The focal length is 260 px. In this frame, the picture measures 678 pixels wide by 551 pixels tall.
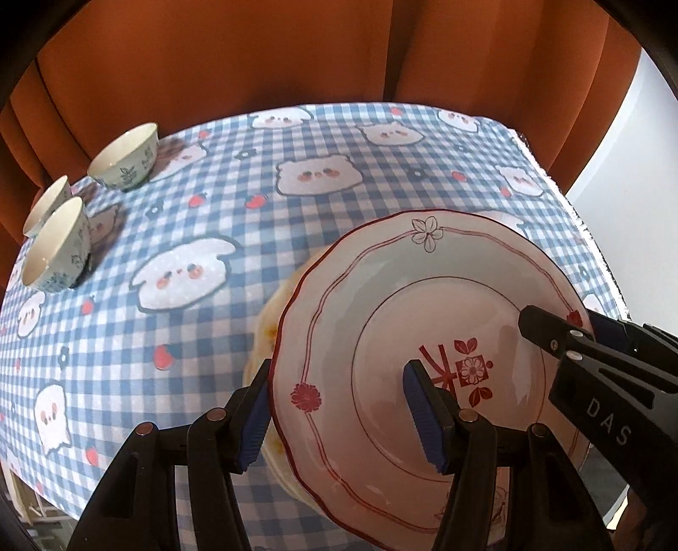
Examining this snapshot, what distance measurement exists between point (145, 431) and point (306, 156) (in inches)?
13.06

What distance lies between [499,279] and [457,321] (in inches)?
1.45

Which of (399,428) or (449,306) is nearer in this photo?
(399,428)

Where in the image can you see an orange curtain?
(297,51)

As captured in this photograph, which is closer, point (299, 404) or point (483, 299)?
point (299, 404)

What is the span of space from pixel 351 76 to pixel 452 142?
20.8 centimetres

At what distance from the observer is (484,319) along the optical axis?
0.129 meters

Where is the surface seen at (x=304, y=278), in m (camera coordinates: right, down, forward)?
(-0.017, -0.008, 0.117)

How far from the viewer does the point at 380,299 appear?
131 mm

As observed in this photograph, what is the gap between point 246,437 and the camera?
70mm

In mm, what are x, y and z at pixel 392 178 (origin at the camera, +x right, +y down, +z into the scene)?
(61, -142, 289)

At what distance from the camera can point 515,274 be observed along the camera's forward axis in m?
0.126

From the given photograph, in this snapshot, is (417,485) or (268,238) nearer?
(417,485)

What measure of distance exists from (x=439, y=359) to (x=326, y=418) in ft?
0.210

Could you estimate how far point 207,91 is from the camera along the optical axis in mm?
293

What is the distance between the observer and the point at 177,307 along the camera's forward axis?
0.197 m

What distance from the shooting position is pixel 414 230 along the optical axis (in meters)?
0.133

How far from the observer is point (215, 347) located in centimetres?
18.4
